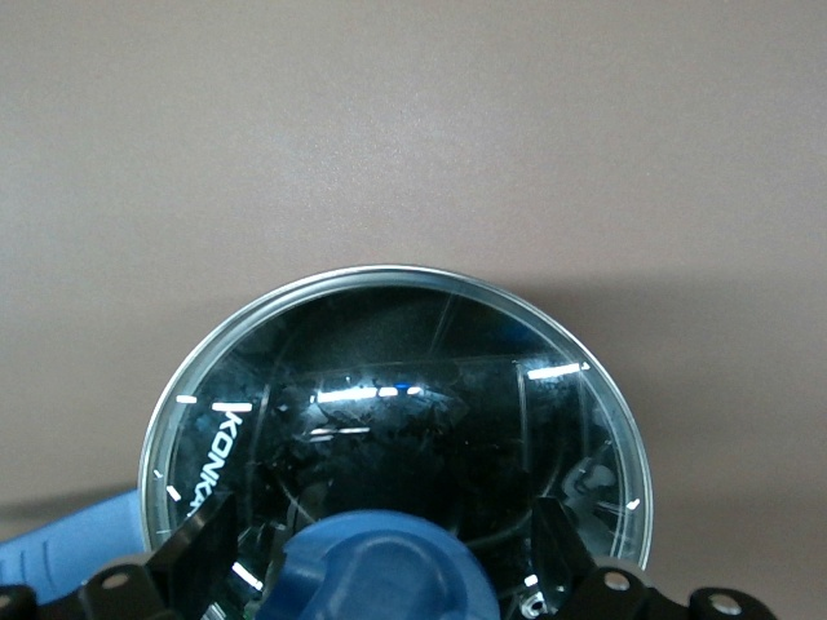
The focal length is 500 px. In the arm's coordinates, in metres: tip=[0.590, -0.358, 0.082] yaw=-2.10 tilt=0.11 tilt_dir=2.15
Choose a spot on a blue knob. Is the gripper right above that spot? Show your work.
Blue knob: at (389, 575)
Where the gripper would land: (386, 504)
Offset right in the picture ≈ 0.006 m
Offset up in the picture ≈ 0.006 m, after correcting for the viewing angle (in raw pixels, the point is below the landing spot)
Picture right, in the arm's axes = (cos(yaw), sin(yaw)) = (cos(-2.10), sin(-2.10)) = (-0.505, -0.863)
Picture up, in the arm's axes = (-sin(yaw), cos(yaw)) = (0.863, -0.505)
Move = offset right × picture right + offset up × picture up = 0.006 × (-0.505, -0.863) + 0.006 × (0.863, -0.505) = (0.002, -0.008) m
Target = tip + move = (0.590, -0.358) + (0.002, -0.008) = (0.592, -0.366) m
Distance to move = √(0.002² + (-0.008)²) = 0.008 m
Lined up (within 0.02 m)? 0.008 < 0.02, so yes
